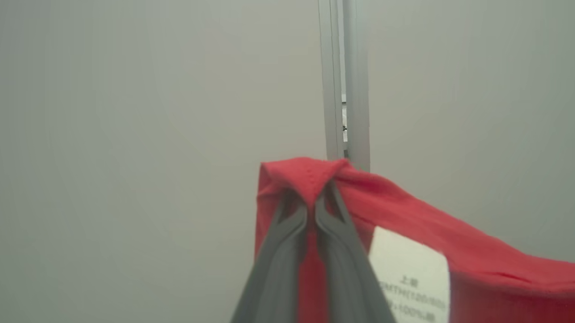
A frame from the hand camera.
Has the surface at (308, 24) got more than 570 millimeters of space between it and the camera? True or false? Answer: false
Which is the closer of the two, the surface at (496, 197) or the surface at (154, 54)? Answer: the surface at (154, 54)
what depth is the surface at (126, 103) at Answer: 410 millimeters
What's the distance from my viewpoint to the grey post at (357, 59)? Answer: 440 millimeters
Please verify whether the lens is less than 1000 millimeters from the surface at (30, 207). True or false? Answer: true
